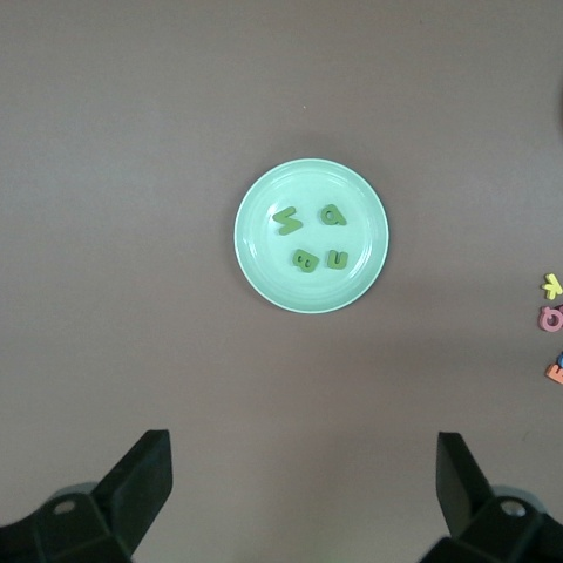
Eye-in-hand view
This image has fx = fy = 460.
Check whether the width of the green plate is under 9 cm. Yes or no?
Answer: No
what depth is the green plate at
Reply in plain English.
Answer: About 60.7 cm from the camera.
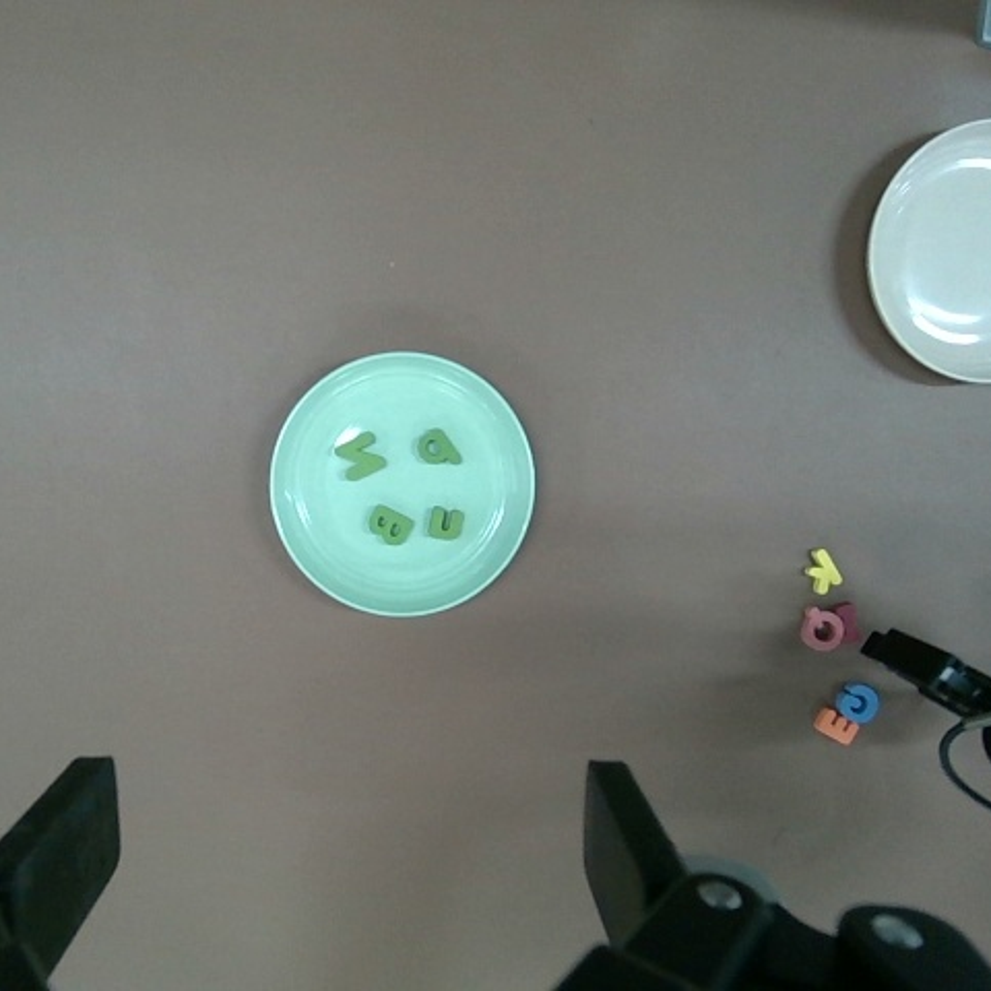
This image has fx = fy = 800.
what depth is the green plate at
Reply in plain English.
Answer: About 62.3 cm from the camera.
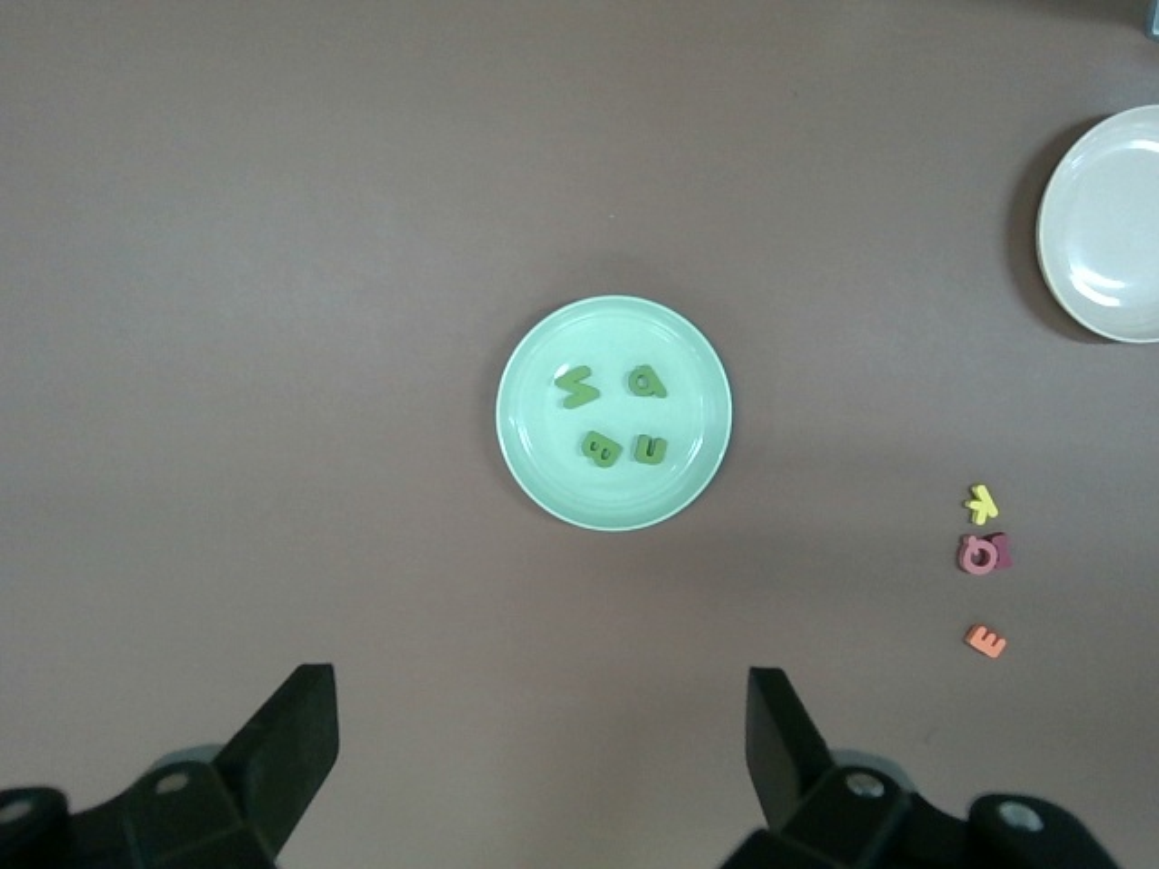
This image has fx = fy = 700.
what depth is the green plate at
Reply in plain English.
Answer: About 61.4 cm from the camera.
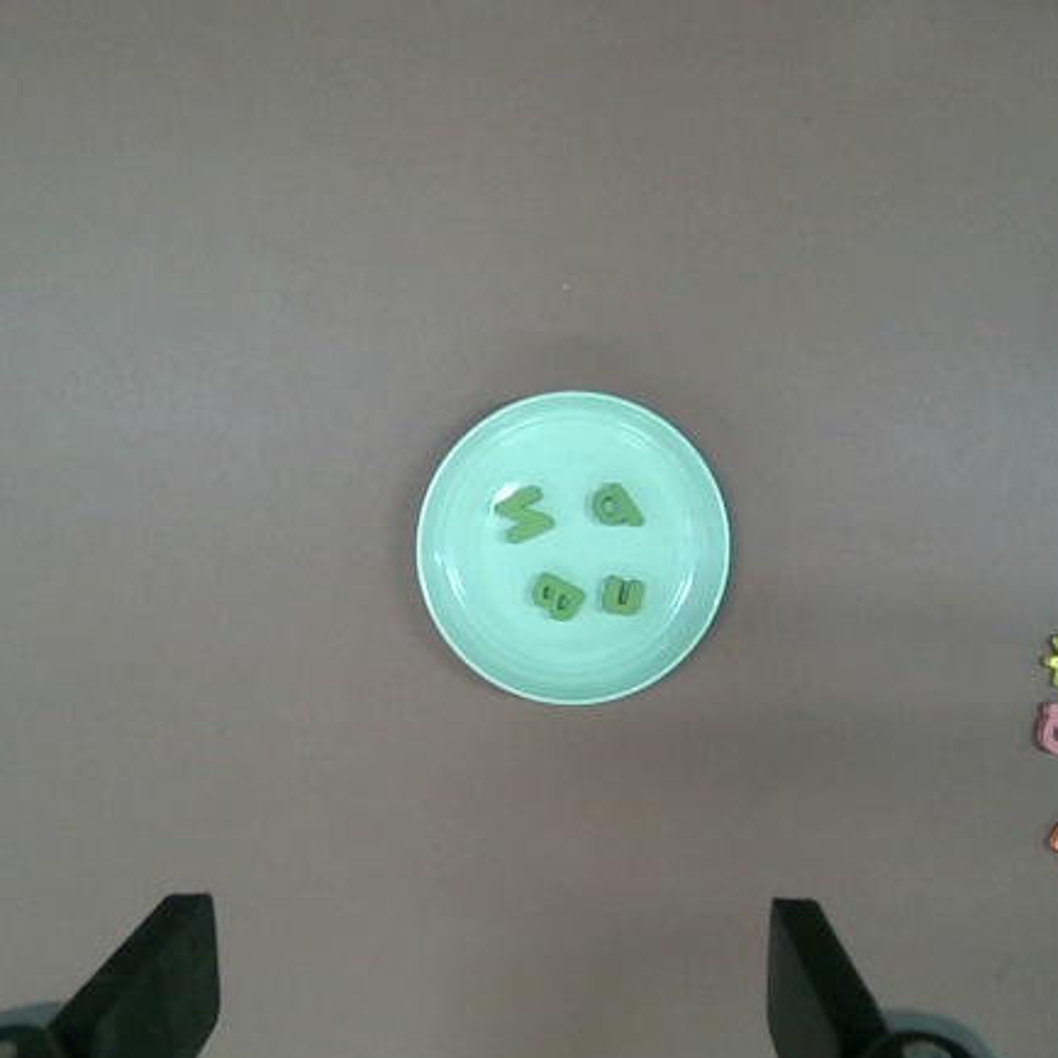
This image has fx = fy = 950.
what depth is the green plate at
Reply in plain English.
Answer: About 62.1 cm from the camera.
